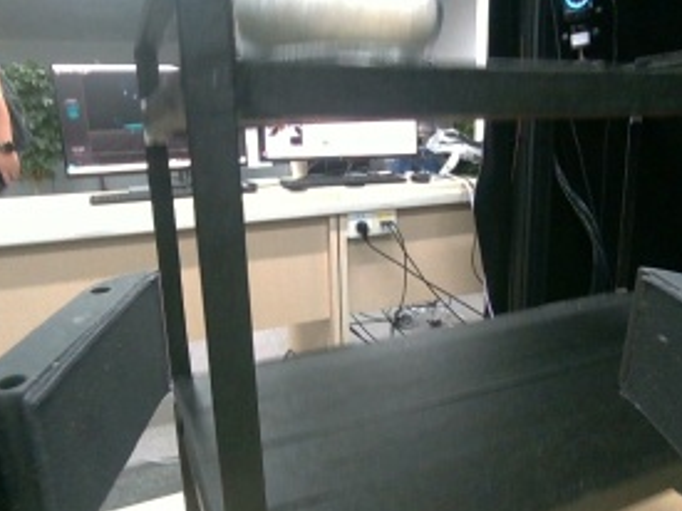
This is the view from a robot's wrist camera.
How far away does the spot at (430, 174) sit from the point where this was shot? (in metres) No need to be exact. Leave out the unit.
1.9

How far away does the spot at (425, 276) sit from the point where this was shot? (in metres) No need to be exact. Leave out the unit.
1.8

How far away does the spot at (460, 219) sit from the point where this was shot? (in metres) No need to be exact. Leave out the unit.
1.8

How far away does the spot at (308, 137) sit from the point where this was shot? (in metres) No need to be exact. Leave out the unit.
1.9

